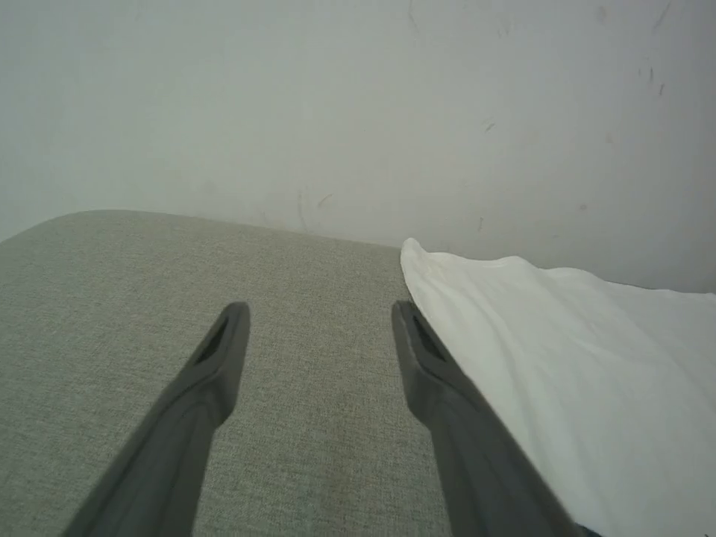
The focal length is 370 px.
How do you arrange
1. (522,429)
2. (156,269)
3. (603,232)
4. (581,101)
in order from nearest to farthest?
(522,429) < (156,269) < (581,101) < (603,232)

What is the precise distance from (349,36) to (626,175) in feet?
1.305

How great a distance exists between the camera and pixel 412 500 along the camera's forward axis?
174 mm

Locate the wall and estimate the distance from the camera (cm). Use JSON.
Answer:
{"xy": [307, 112], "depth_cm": 48.5}

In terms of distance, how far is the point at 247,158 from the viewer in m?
0.528

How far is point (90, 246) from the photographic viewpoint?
0.339 meters

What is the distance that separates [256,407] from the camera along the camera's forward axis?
0.201m

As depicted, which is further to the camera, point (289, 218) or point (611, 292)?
point (289, 218)

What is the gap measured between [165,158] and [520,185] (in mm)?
520

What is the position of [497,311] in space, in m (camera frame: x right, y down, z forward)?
(0.113, 0.036, 0.309)

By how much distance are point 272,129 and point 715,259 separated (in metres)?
0.660

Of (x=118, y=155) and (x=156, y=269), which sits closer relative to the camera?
(x=156, y=269)

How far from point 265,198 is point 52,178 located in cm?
37.4

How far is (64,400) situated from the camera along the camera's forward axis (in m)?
0.191

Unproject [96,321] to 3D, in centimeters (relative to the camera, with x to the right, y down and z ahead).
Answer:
(-18.4, 3.8, 24.4)

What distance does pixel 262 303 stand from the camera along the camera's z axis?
0.932ft

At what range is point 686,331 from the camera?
0.321 m

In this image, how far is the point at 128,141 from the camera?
0.528 meters
